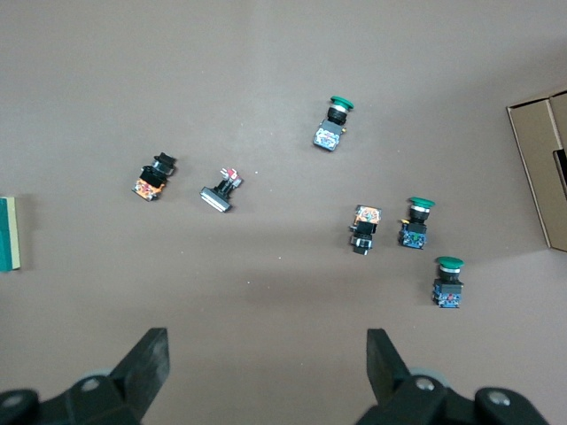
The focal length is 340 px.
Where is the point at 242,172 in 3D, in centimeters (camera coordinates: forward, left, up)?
(55.6, 7.0, 6.7)

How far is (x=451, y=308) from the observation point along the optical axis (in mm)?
574

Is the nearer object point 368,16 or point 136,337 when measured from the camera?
point 368,16

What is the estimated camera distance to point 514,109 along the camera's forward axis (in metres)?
0.525

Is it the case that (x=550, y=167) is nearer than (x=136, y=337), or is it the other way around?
(x=550, y=167)

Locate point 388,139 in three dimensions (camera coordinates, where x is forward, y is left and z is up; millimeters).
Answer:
(546, -164, 119)

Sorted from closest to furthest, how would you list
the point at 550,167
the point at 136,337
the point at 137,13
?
the point at 550,167 < the point at 137,13 < the point at 136,337

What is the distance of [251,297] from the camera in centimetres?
57.8

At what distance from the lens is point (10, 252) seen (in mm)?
559

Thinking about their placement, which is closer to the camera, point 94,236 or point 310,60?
point 310,60

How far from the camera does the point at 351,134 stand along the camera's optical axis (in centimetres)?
54.6

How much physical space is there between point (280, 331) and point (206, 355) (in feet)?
0.444

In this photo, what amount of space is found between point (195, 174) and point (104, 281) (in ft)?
0.791

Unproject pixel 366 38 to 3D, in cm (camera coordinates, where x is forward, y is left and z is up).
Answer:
(53.1, -12.5, 27.4)

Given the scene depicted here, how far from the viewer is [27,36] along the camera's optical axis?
1.768 feet

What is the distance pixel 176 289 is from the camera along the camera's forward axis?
22.80 inches

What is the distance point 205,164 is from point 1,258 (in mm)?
362

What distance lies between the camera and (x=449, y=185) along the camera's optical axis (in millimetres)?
552

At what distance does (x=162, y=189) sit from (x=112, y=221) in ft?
0.337

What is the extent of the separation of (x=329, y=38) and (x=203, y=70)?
0.204 metres

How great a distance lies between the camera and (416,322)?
0.578 metres

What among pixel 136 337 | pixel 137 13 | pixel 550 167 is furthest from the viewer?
pixel 136 337

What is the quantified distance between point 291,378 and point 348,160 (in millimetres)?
385
